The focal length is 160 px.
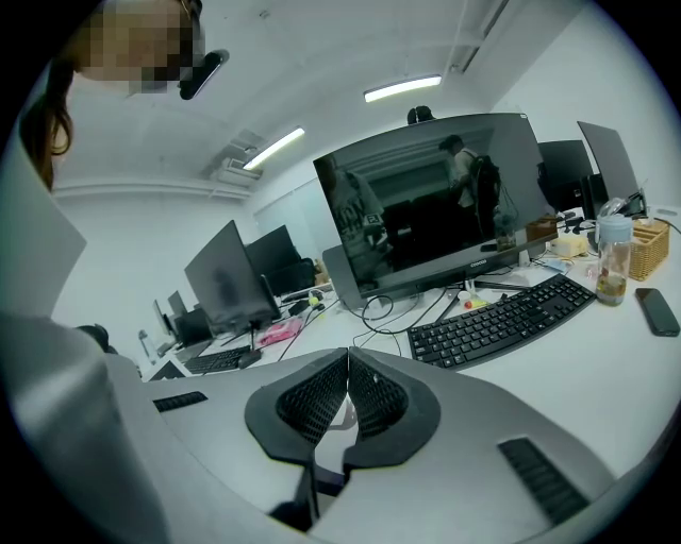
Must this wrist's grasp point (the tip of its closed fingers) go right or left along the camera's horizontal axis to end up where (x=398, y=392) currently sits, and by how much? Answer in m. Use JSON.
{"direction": "right", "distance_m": 0.030}

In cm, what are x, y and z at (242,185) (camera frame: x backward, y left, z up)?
(-285.4, 228.1, 183.3)

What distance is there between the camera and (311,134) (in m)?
2.492

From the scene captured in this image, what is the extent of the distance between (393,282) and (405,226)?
13.5cm

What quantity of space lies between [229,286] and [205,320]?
1.638ft

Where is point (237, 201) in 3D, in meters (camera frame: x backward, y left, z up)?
(-3.060, 2.499, 1.568)

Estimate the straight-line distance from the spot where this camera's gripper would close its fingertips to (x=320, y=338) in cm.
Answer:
41.7

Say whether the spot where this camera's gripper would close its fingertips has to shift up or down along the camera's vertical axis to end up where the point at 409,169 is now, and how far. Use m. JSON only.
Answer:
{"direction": "up", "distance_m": 0.272}

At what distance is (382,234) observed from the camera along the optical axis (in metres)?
0.354

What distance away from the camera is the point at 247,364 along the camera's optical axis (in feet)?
1.408

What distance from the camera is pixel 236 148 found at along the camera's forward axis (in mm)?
2250

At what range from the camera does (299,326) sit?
1.958 ft

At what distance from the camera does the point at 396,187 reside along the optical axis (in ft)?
1.045

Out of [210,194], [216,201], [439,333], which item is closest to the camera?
[439,333]

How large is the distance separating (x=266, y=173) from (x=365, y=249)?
3.660 metres

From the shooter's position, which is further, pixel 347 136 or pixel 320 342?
pixel 347 136

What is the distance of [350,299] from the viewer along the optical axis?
1.863ft

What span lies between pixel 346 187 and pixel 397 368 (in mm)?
357

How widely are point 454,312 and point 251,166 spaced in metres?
3.161

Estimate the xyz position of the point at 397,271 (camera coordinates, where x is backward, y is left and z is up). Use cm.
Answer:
(-37.3, -11.8, -0.3)

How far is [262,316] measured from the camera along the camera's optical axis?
55.2 cm

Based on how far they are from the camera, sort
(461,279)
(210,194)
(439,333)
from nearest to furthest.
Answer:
(439,333), (461,279), (210,194)

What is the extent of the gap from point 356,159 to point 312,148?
3.151 metres

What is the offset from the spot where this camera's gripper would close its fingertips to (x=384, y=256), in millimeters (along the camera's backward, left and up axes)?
(-262, -93, 85)

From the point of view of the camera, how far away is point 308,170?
107.23 inches

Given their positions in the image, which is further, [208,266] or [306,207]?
[306,207]

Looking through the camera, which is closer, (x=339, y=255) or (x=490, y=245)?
(x=490, y=245)
